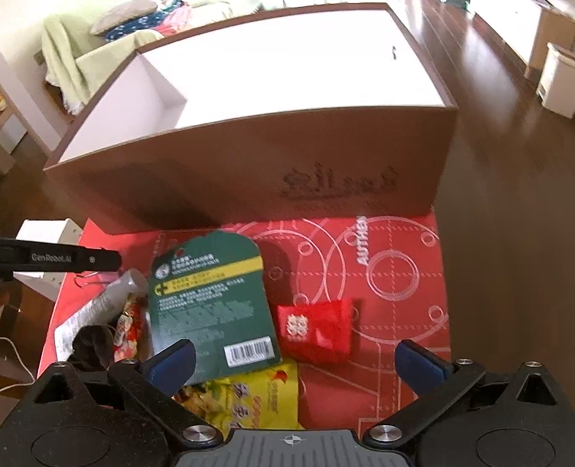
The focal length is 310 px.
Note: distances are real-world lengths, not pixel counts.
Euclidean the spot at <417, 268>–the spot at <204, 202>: 18.7 centimetres
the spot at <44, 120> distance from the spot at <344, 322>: 211.8 centimetres
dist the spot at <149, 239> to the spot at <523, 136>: 169.4 centimetres
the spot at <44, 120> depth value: 143.8 centimetres
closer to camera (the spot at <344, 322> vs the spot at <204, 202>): the spot at <344, 322>
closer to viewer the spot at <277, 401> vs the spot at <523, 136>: the spot at <277, 401>
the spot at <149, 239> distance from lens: 30.9 centimetres
